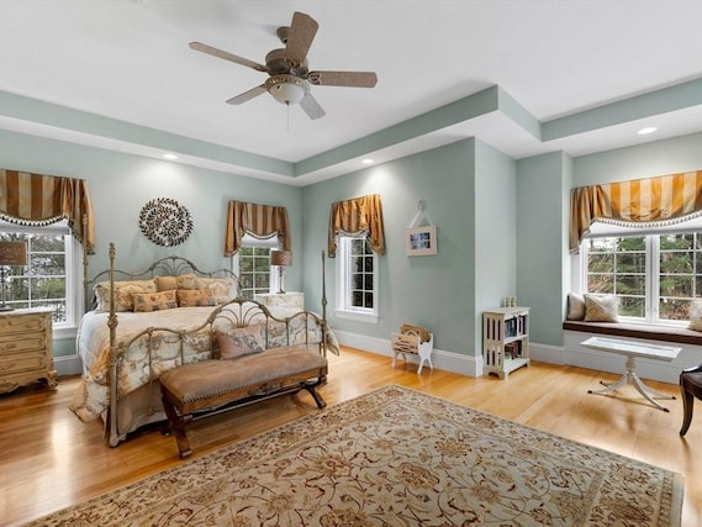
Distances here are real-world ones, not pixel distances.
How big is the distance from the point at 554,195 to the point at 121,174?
5.64m

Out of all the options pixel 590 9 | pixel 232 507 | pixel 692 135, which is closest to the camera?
pixel 232 507

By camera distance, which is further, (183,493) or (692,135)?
(692,135)

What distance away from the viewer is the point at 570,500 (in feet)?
6.38

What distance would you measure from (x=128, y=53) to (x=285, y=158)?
9.54ft

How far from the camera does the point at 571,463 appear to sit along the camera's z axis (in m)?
2.29

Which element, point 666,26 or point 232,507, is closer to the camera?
point 232,507

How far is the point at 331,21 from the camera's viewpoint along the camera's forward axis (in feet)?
8.18

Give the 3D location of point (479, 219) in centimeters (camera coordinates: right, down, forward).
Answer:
(152, -53, 414)

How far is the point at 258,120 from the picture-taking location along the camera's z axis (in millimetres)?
4171

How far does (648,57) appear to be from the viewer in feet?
9.54

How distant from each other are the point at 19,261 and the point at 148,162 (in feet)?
6.40

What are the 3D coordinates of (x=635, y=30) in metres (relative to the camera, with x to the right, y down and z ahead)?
(2.11, -1.73, 2.58)

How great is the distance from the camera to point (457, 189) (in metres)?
4.23

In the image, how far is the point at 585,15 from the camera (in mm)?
2430

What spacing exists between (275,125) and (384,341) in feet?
10.6

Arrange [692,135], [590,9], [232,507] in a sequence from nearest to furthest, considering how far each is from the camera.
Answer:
[232,507] < [590,9] < [692,135]

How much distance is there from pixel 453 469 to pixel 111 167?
505cm

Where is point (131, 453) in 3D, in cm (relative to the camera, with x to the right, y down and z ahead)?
(-153, 133, 248)

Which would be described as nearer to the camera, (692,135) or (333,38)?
(333,38)

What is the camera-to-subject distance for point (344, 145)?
502 centimetres

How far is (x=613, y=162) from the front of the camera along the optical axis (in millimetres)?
4418

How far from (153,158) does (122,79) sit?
1.70 metres
